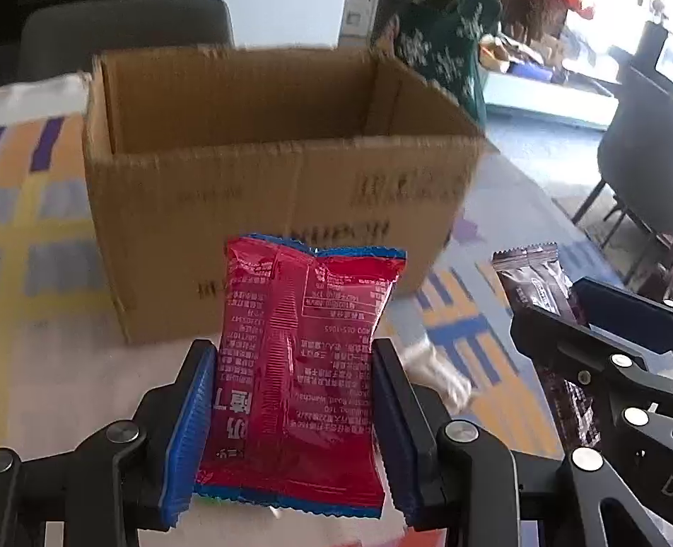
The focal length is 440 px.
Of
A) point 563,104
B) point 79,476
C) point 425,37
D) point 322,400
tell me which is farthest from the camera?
point 563,104

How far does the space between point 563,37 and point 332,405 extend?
3.157 m

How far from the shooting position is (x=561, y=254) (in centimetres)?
44.1

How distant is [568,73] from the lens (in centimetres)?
246.9

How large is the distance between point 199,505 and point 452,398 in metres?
0.166

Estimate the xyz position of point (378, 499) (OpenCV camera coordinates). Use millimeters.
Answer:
(12, 59, 102)

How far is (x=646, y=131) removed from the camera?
3.490 ft

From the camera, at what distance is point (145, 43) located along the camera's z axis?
0.588 meters

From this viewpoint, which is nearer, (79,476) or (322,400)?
(79,476)

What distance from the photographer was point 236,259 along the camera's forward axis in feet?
0.420

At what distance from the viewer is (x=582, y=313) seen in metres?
0.166

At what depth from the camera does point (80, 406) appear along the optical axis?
232 millimetres

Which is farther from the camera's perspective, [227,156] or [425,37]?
[425,37]

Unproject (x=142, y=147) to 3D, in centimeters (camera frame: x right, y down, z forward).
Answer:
(-15.2, -9.9, 30.8)

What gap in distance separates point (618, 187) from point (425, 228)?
4.611 feet

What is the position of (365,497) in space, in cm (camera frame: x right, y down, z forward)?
(0.9, 5.8, 10.2)

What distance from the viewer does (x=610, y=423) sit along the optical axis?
97 mm

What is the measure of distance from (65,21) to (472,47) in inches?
24.24

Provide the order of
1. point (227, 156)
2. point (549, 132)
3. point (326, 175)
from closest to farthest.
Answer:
point (227, 156) → point (326, 175) → point (549, 132)

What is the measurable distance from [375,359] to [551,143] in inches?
115.33

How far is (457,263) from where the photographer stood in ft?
1.299

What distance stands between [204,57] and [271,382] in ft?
0.853
